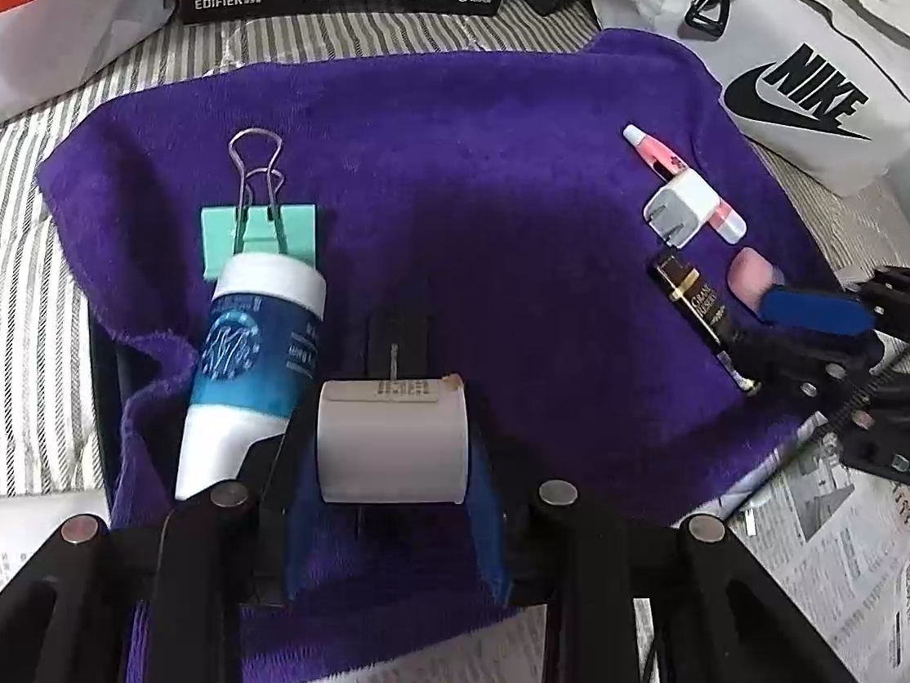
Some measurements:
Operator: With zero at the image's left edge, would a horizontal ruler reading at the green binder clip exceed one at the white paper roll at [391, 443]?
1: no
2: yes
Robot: 1: no
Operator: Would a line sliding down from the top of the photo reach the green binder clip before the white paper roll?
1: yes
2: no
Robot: 1: yes
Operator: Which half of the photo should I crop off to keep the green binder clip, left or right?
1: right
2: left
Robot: 1: right
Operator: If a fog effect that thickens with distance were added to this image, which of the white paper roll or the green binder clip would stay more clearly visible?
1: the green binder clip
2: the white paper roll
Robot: 2: the white paper roll
